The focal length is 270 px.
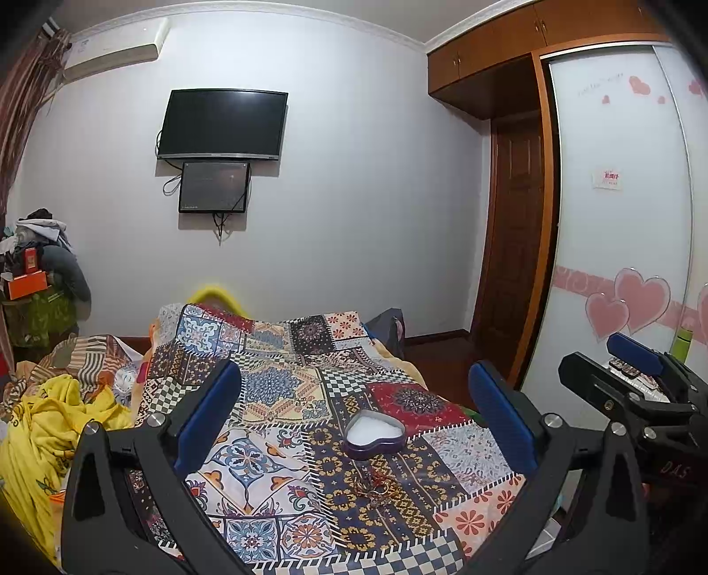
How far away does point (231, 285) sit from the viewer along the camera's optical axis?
4.949ft

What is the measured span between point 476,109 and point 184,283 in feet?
8.324

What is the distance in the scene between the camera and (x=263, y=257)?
1.552 m

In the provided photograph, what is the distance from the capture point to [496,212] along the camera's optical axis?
6.611 feet

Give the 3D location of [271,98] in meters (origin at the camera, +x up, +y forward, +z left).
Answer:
(1.093, 1.268, 0.491)

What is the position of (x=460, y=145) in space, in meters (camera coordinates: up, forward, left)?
(1.162, 1.933, -0.881)

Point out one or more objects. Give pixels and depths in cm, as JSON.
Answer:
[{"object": "bed", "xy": [283, 354], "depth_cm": 80.3}]

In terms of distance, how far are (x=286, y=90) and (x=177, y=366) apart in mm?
1616

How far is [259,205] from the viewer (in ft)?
4.828

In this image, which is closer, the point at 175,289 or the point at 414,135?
the point at 175,289

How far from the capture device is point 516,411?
0.239 feet

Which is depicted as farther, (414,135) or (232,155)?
(414,135)

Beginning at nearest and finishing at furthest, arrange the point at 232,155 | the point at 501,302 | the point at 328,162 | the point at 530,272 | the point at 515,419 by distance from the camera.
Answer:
1. the point at 515,419
2. the point at 232,155
3. the point at 328,162
4. the point at 530,272
5. the point at 501,302

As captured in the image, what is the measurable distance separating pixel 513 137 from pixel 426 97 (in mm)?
791

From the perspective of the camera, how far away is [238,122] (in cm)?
123.6

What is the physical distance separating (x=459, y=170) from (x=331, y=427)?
2.142 metres

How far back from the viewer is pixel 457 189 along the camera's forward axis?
2.010 metres

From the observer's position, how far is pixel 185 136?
3.703 ft
